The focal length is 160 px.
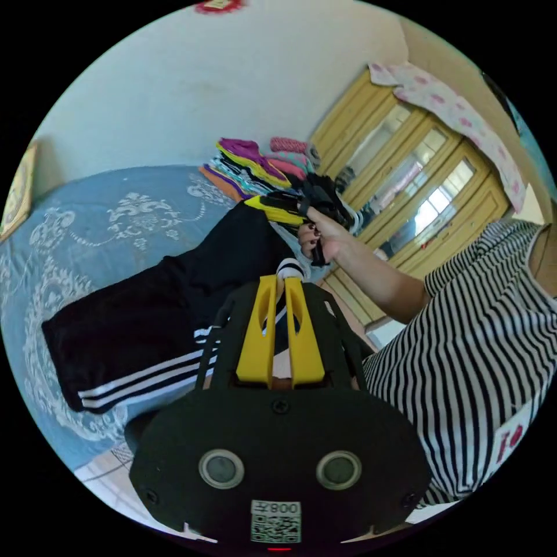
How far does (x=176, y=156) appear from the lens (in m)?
1.059

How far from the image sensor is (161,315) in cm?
45.8

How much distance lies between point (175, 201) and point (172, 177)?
0.394m

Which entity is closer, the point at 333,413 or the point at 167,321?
the point at 333,413

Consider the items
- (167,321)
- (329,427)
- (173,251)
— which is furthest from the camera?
(173,251)

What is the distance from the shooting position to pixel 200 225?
881mm

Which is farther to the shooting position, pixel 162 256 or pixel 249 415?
pixel 162 256

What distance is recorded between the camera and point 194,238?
2.622ft

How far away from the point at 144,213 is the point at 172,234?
0.872 feet

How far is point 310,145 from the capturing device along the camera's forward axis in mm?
1462

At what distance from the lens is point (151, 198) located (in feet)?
2.565

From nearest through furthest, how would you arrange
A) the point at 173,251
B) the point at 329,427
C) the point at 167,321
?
the point at 329,427 < the point at 167,321 < the point at 173,251

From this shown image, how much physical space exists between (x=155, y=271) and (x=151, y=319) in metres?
0.209

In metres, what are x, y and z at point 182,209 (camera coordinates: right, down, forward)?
(-0.637, -0.487, 0.881)

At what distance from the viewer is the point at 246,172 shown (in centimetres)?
108.9

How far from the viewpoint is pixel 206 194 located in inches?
43.51

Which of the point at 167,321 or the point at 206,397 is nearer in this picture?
the point at 206,397

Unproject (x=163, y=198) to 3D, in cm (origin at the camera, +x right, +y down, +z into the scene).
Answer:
(-79.2, -58.3, 84.4)

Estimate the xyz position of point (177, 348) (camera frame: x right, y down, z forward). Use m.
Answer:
(-0.334, 0.209, 0.439)

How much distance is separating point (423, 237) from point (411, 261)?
436 mm

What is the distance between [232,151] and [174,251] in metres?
1.000

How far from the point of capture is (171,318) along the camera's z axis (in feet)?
1.561

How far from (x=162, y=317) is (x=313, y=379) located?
1.897 ft
